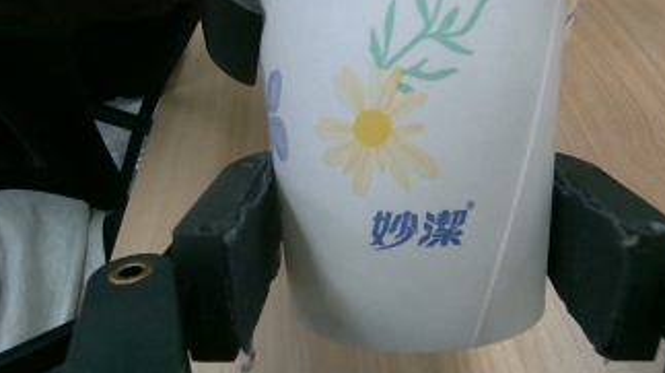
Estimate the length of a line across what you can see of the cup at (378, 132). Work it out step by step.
True span: about 4.8 cm
Endpoints: (270, 132), (552, 132)
Apparent span = 552 - 270 = 282 px
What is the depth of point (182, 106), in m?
0.35
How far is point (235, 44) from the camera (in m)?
0.09
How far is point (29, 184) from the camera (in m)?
0.35
